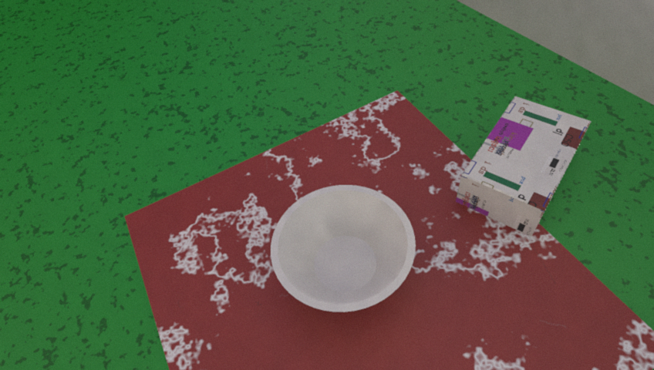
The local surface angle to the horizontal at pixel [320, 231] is 51 deg.
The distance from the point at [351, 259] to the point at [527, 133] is 14.5 centimeters.
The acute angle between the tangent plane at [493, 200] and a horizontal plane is 90 deg.
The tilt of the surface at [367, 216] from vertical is 37 deg.
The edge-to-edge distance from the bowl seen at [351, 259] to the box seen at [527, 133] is 4.7 centimeters.
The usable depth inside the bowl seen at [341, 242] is 2.5 centimeters.
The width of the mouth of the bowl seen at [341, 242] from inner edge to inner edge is 7.5 centimeters.
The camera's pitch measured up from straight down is 38 deg.
